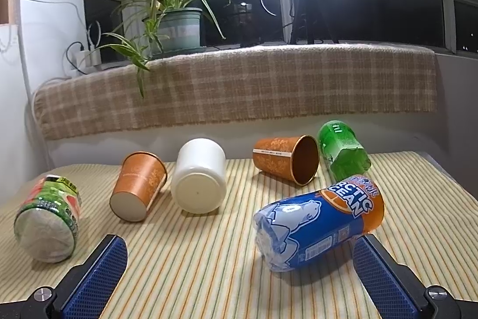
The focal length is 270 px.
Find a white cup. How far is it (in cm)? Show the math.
Location: (200, 170)
Edge pixels: (172, 176), (225, 176)
Apparent size = 225 - 172 = 53 px
Real size: about 6.5 cm
Distance = focal length * real size / apparent size = 270 * 6.5 / 53 = 33.1 cm
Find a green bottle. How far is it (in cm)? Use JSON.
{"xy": [346, 156], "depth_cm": 35.7}
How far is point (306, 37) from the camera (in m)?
0.55
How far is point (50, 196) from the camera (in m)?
0.26
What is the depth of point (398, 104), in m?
0.46
